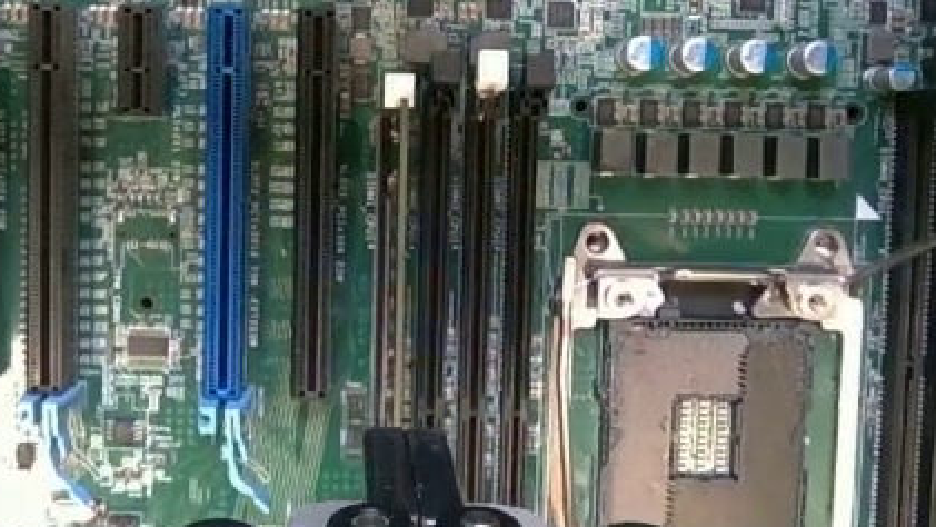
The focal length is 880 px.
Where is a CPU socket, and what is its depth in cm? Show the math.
Pixel: (719, 423)
Opposite edges: (596, 402), (863, 410)
Apparent size = √((863 − 596)² + (410 − 402)²) = 267 px
Actual size ≈ 6.6 cm
Depth = focal length × actual size ÷ apparent size = 880 × 6.6 ÷ 267 = 21.8 cm
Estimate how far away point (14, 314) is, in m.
0.21
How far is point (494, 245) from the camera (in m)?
0.21
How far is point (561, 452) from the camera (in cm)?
20.1
